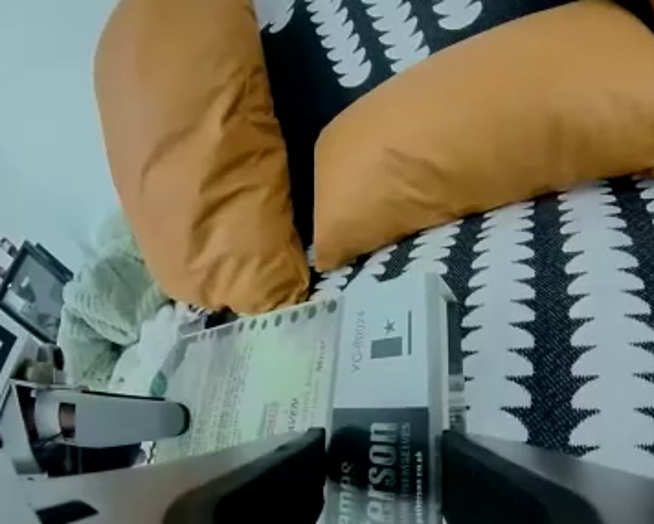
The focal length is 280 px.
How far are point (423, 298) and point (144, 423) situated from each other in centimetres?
19.4

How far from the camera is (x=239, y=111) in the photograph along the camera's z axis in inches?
11.36

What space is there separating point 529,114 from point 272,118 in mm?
281

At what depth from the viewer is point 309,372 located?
121 mm

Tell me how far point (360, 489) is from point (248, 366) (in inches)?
3.37

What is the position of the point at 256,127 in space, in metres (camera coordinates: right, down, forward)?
(-0.083, -0.151, 0.306)

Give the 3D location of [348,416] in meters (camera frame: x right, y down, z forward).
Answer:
(0.007, 0.060, 0.098)

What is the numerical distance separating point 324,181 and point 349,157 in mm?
43

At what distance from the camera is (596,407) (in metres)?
0.079

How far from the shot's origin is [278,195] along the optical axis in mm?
317

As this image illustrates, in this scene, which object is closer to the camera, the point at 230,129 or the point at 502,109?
the point at 502,109

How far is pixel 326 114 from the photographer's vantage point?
0.352 metres

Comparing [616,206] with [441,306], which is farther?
[616,206]

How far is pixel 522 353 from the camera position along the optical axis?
0.401 ft

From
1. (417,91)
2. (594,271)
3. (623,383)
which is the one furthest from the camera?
(417,91)

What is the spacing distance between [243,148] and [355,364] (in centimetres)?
27.4

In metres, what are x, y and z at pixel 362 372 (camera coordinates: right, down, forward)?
(0.013, 0.044, 0.104)

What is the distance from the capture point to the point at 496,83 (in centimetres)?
15.2

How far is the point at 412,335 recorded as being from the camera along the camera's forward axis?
0.101m

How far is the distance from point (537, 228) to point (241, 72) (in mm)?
327

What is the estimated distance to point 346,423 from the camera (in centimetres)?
9.7

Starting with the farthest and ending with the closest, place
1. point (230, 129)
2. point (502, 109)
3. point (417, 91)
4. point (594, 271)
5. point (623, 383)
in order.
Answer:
1. point (230, 129)
2. point (417, 91)
3. point (502, 109)
4. point (594, 271)
5. point (623, 383)

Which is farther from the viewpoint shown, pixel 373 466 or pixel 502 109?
pixel 502 109
